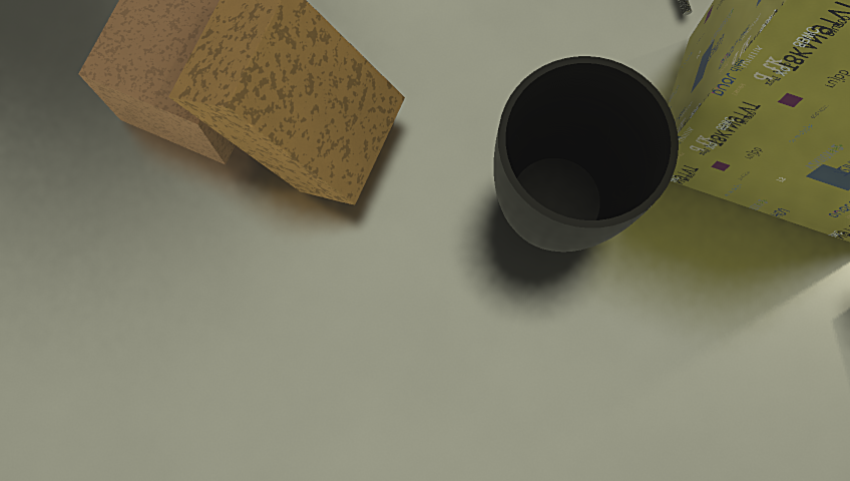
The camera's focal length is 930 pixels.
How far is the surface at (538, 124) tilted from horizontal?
around 82°
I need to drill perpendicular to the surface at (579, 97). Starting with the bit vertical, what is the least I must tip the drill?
around 86°
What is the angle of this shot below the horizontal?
around 77°
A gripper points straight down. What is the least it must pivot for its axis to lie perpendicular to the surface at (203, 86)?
around 34°
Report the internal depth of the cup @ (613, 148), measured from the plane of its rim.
around 9.2 centimetres
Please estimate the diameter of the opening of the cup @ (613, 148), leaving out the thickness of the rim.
around 6.5 centimetres
